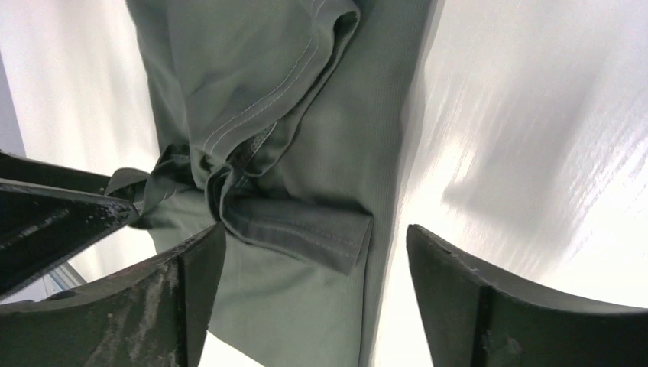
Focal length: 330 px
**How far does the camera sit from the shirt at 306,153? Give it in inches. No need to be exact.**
8 in from the camera.

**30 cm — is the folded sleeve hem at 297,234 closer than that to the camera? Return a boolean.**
true

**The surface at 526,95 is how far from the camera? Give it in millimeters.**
The depth is 133 mm.

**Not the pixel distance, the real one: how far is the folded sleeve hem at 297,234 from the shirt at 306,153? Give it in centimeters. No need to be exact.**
Straight line: 5 cm.

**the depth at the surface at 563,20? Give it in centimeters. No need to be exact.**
Around 12 cm.

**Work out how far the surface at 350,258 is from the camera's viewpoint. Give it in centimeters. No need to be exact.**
It's 18 cm away.

